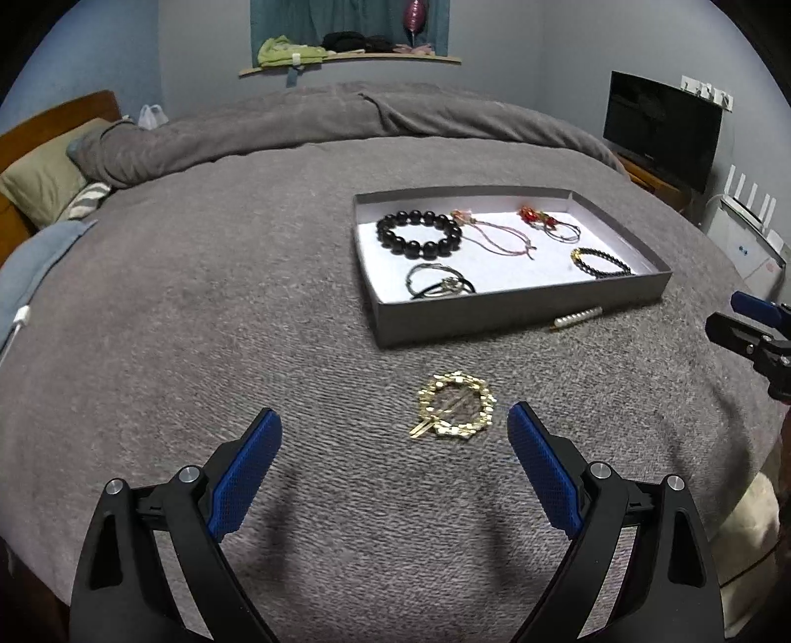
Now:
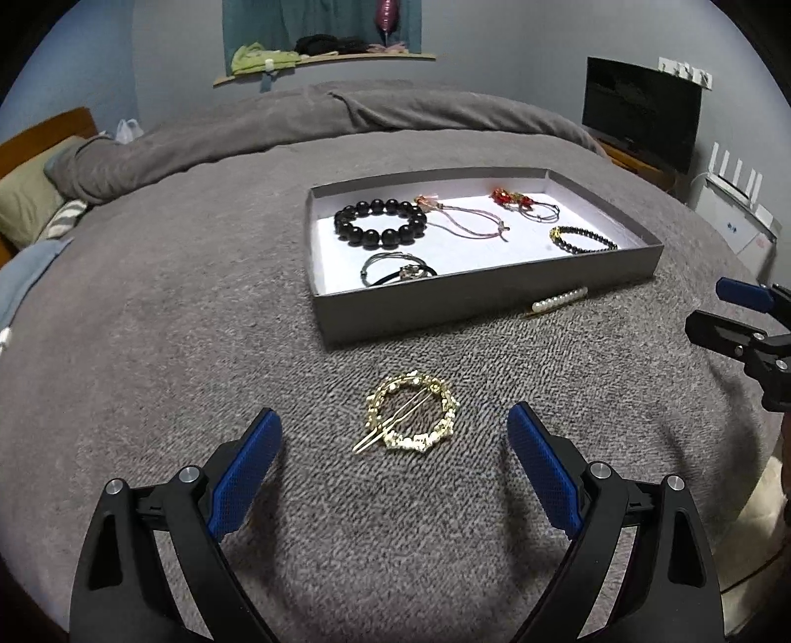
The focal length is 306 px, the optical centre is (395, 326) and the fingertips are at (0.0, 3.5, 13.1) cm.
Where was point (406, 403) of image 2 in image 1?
[451, 398]
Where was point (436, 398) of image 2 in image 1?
[475, 395]
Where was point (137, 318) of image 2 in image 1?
[178, 307]
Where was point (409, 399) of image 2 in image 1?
[453, 394]
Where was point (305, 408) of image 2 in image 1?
[365, 399]
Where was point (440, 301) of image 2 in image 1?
[478, 314]
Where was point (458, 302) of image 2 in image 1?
[492, 315]
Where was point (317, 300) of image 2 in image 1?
[380, 307]
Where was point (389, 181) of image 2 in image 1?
[428, 193]
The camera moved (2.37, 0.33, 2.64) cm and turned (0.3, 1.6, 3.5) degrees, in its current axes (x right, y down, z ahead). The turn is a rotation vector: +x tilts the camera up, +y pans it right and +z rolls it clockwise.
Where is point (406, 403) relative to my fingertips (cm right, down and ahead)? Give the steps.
Same point in image 1: (451, 398)
Lens distortion: small
Without the rotation = (451, 398) rotated by (-0.3, -1.6, -3.5) degrees = (447, 396)
Shift in x = 447 - 406 = 41 px
Pixels from centre = 447 - 395 = 52 px
Depth = (focal length * move right - pixels from centre * move ahead) / shift = (306 * 2.37 - 52 * 2.64) / 41 = (725.22 - 137.28) / 41 = 587.94 / 41 = 14.3 cm
Right of the camera = (x - centre x) * depth / focal length = (406 - 395) * 14.3 / 306 = 0.5 cm
Down from the camera = (y - centre y) * depth / focal length = (403 - 326) * 14.3 / 306 = 3.6 cm
Offset = (right, down, depth) - fingertips = (0.5, 3.6, 14.3) - (0.0, 3.5, 13.1) = (0.5, 0.1, 1.2) cm
Would the fingertips close on that exact spot? maybe
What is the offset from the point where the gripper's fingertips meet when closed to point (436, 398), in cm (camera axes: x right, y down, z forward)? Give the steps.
Same point in image 1: (475, 395)
Lens distortion: too large to triangulate
Depth ≈ 14.0 cm
Right of the camera = (x - centre x) * depth / focal length = (436 - 395) * 14.0 / 306 = 1.9 cm
Down from the camera = (y - centre y) * depth / focal length = (398 - 326) * 14.0 / 306 = 3.3 cm
Offset = (right, down, depth) - fingertips = (1.9, 3.3, 14.0) - (0.0, 3.5, 13.1) = (1.9, -0.2, 0.9) cm
Would the fingertips close on that exact spot? maybe
